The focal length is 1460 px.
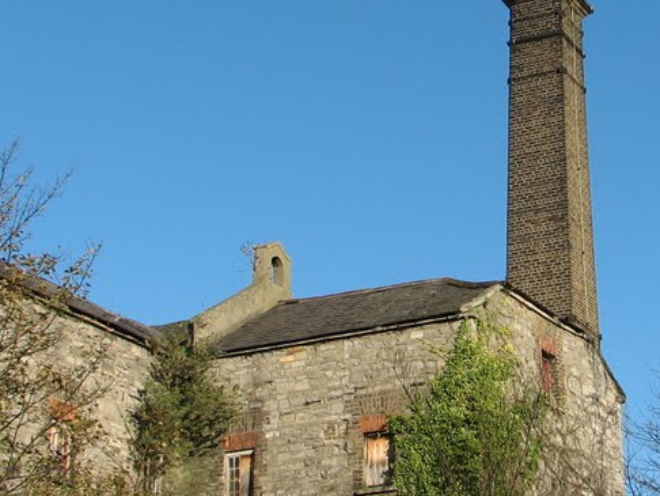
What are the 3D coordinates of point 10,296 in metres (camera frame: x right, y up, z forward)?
(-4.49, -0.68, 21.05)

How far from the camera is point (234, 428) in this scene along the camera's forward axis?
27.2m

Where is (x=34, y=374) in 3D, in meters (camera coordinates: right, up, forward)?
(-4.87, -2.08, 24.77)

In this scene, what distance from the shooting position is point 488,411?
24741 millimetres

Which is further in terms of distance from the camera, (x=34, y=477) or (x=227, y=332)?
(x=227, y=332)

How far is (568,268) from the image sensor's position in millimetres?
28619

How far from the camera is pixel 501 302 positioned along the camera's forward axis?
2639 cm

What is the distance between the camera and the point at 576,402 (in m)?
28.0

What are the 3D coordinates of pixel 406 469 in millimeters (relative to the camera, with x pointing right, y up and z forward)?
(1304, -3731, 24843)

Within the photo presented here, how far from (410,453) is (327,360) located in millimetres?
2756

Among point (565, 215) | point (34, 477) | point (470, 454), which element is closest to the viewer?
point (34, 477)

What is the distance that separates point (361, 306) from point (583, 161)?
5.97 meters

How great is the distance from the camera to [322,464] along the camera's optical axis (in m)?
26.1

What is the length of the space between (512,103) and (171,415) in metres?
9.75

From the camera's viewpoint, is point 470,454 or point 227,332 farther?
point 227,332

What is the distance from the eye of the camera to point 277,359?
27.4 m

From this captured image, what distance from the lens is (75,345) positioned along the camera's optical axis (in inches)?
1025

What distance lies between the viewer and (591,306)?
96.0 feet

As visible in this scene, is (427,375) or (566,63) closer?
(427,375)

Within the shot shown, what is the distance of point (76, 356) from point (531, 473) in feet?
26.7

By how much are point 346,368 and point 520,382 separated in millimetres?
3156

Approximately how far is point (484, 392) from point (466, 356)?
0.71 meters

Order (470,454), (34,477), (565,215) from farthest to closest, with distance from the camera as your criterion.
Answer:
1. (565,215)
2. (470,454)
3. (34,477)
